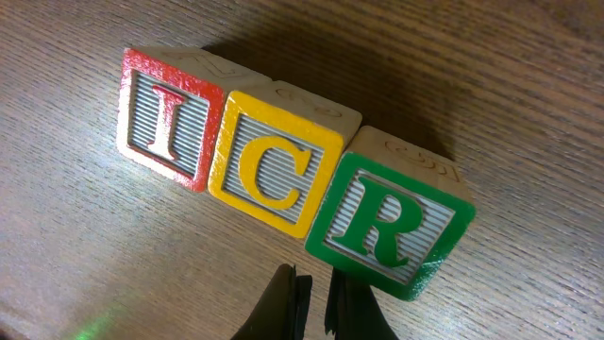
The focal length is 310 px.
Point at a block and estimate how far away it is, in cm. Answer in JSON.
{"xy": [394, 216], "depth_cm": 6.8}
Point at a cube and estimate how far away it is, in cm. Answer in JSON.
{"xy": [179, 80], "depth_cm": 7.3}
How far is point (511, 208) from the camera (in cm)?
8.8
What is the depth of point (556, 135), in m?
0.078
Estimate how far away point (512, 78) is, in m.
0.077
